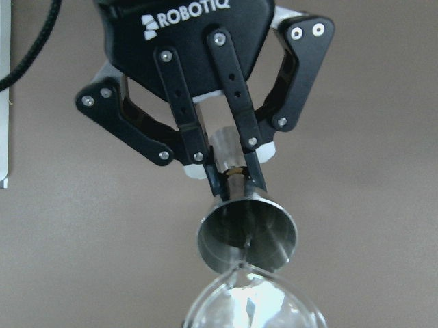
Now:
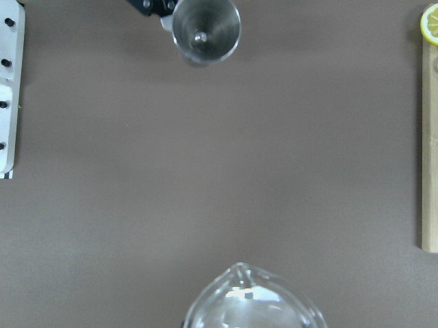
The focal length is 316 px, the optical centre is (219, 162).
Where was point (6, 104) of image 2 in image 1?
out of view
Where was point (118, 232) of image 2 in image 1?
[128, 260]
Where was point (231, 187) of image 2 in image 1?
hidden
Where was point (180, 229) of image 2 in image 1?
[200, 265]
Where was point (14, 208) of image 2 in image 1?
[13, 223]
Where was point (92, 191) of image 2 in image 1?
[98, 211]
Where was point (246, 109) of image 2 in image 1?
hidden
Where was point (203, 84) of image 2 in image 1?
hidden
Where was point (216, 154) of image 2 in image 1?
hidden
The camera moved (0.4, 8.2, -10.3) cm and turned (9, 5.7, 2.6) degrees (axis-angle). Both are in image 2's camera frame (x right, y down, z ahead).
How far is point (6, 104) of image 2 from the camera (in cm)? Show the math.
Match in image 1: out of view, so can't triangulate
Depth: about 44.5 cm
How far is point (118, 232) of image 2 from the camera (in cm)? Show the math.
Match in image 1: (128, 260)
Lens distortion: small
Corrected for the turn = (128, 260) rotated by (-9, -5.7, -2.6) degrees = (92, 328)
Disparity in y = 328 - 232 = 96 px
Pixels from centre = 328 - 162 = 166 px
Depth = (focal length * move down - pixels from centre * move ahead) / disparity = (316 * 8.2 - 166 * (-10.3)) / 96 = (2591.2 - (-1709.8)) / 96 = 4301 / 96 = 44.8 cm
